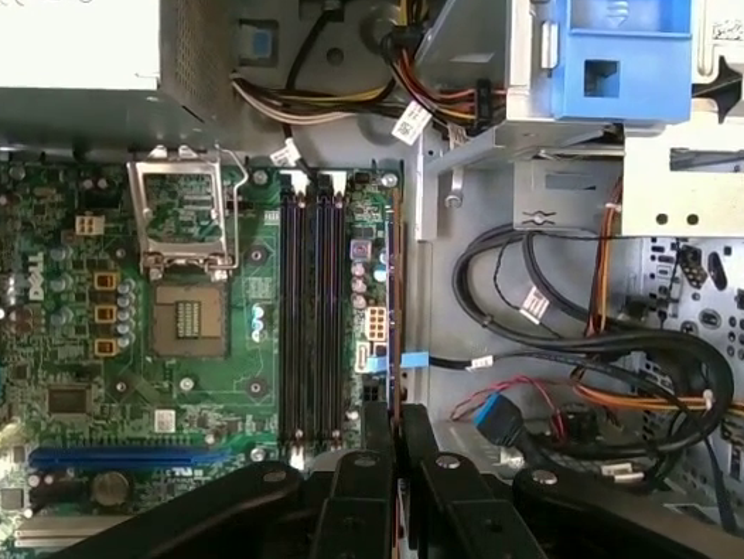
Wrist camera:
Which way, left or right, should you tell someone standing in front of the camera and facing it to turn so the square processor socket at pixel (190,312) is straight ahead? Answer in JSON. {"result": "right"}
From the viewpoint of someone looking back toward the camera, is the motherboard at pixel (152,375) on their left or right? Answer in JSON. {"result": "right"}
